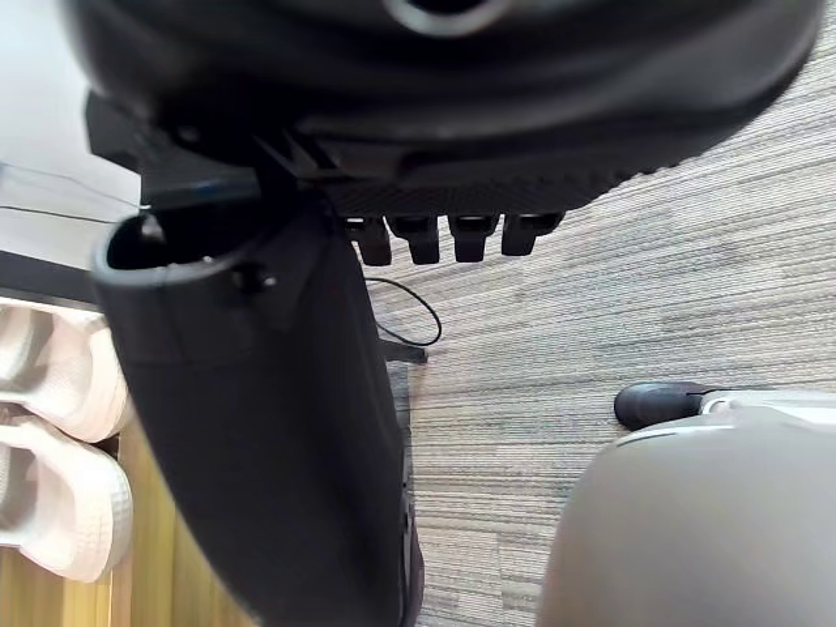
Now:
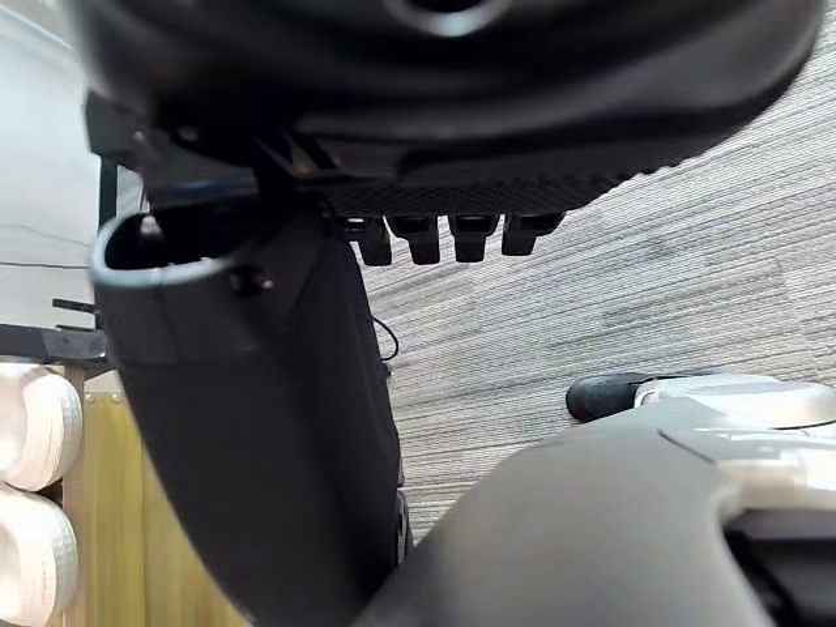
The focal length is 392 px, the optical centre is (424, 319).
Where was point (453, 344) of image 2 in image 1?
[497, 335]
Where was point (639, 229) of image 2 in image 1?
[711, 233]
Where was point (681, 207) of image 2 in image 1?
[760, 213]
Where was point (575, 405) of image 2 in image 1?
[624, 410]
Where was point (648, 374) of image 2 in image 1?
[707, 385]
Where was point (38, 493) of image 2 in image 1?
[96, 445]
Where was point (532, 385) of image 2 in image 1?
[577, 386]
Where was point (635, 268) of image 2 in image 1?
[703, 273]
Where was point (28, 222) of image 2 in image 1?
[73, 175]
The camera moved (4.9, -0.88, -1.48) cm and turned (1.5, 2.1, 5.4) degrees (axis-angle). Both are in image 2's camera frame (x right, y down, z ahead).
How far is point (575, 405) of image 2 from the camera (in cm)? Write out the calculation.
Same point in image 1: (624, 410)
Lens distortion: small
Without the rotation = (624, 410) rotated by (-1.5, -2.1, -5.4) degrees = (615, 401)
Disparity in x = 615 − 575 = 40 px
Pixels from centre = 615 − 424 = 191 px
Depth = (focal length × move right − pixels from centre × move ahead) ÷ disparity = (392 × 4.9 − 191 × (-1.48)) ÷ 40 = (1920.8 − (-282.68)) ÷ 40 = 2203.48 ÷ 40 = 55.1 cm
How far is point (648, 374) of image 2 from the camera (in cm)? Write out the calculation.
Same point in image 1: (707, 385)
Lens distortion: small
Without the rotation = (707, 385) rotated by (-1.5, -2.1, -5.4) degrees = (692, 368)
Disparity in x = 692 − 648 = 44 px
Pixels from centre = 692 − 424 = 268 px
Depth = (focal length × move right − pixels from centre × move ahead) ÷ disparity = (392 × 4.9 − 268 × (-1.48)) ÷ 44 = (1920.8 − (-396.64)) ÷ 44 = 2317.44 ÷ 44 = 52.7 cm
